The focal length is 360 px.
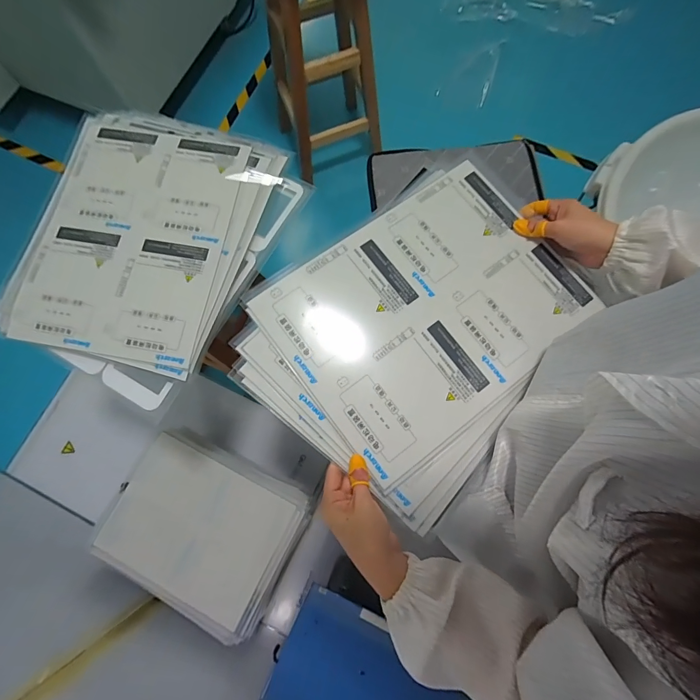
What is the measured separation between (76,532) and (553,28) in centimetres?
248.3

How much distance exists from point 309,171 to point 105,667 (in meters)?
1.365

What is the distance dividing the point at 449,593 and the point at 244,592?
732 millimetres

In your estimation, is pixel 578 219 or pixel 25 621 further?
pixel 25 621

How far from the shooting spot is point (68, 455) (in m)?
1.111

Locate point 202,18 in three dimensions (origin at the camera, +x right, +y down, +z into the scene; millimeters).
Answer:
(-549, -1234, 1342)

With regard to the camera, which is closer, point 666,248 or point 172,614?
point 666,248

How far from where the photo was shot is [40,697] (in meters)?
0.568

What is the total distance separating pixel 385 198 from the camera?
732 millimetres

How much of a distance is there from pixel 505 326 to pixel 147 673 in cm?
90.1

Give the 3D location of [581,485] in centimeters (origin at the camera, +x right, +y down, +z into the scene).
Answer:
(16.5, 9.7, 25.8)

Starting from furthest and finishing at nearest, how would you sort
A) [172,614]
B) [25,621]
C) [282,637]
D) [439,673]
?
1. [282,637]
2. [172,614]
3. [25,621]
4. [439,673]

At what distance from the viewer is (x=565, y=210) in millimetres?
454

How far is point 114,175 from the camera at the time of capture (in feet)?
1.864

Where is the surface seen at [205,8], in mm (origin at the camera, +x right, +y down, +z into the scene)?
(-527, -1246, 1317)

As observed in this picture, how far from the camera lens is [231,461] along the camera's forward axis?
879 mm

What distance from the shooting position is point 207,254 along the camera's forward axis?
1.750 feet

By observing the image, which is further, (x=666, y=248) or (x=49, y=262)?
(x=49, y=262)

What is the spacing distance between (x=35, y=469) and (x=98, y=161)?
1023mm

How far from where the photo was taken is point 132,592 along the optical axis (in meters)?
0.904

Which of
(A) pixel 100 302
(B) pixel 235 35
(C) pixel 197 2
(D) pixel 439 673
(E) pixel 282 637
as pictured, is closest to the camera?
(D) pixel 439 673

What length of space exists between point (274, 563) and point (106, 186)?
0.836 m

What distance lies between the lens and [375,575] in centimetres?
35.4
